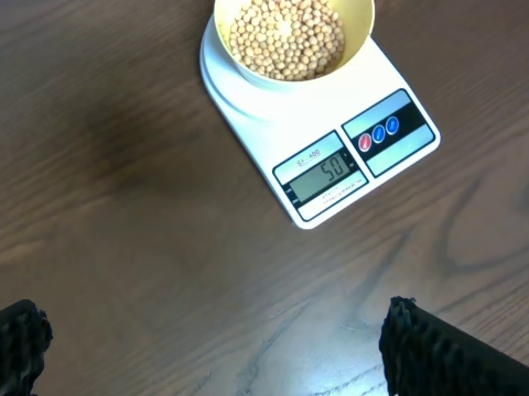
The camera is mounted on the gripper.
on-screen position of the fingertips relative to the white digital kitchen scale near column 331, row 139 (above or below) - below
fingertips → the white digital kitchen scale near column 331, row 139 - 10.0 in
